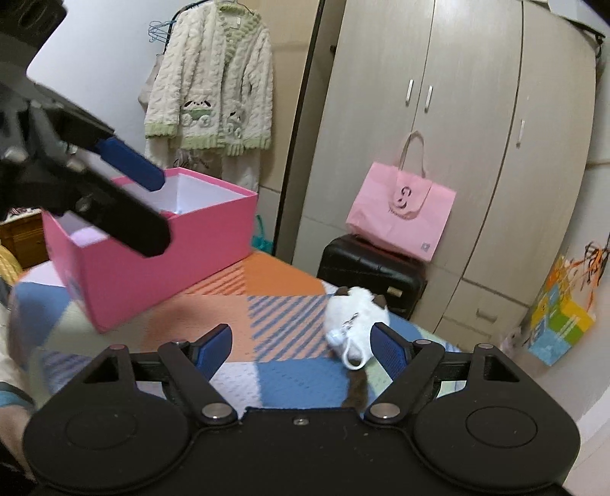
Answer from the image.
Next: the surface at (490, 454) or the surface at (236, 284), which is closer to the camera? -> The closer one is the surface at (490, 454).
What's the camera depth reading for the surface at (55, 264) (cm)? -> The depth is 29.6 centimeters.
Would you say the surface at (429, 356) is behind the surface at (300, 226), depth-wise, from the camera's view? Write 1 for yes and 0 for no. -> 0
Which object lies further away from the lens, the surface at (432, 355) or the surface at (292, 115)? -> The surface at (292, 115) is more distant.
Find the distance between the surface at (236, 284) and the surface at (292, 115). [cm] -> approx 102.4 centimeters
